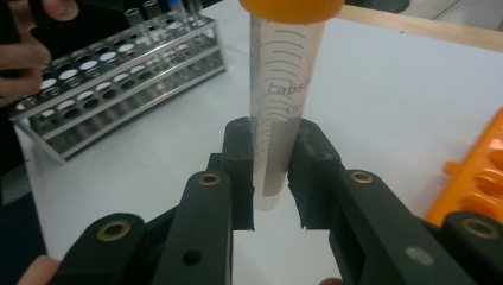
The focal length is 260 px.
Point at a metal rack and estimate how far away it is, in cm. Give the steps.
Location: (163, 43)
Edges: (23, 131), (215, 22)
Size in the image = √((215 - 23)² + (131 - 22)²) = 221 px
Actual size ≈ 24.0 cm
Depth = focal length · actual size / size in the image = 260 · 24.0 / 221 = 28.2 cm
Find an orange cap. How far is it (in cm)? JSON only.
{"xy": [310, 14], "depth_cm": 5.4}
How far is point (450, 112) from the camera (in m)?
0.255
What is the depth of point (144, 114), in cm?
33.4
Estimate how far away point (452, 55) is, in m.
0.319
